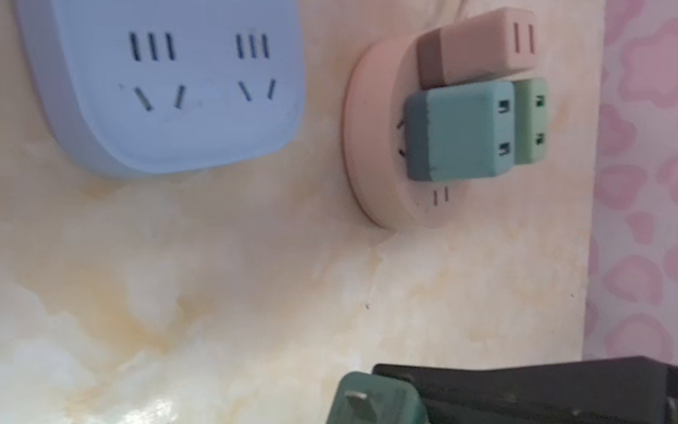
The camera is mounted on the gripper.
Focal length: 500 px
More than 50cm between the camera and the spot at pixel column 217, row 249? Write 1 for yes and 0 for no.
0
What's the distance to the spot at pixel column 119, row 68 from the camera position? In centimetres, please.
15.1
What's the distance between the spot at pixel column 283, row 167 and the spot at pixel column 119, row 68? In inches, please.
4.1
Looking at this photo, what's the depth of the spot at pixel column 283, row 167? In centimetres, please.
24.5
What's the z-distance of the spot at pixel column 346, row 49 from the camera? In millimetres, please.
281
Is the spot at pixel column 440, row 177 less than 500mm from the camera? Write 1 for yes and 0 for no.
1
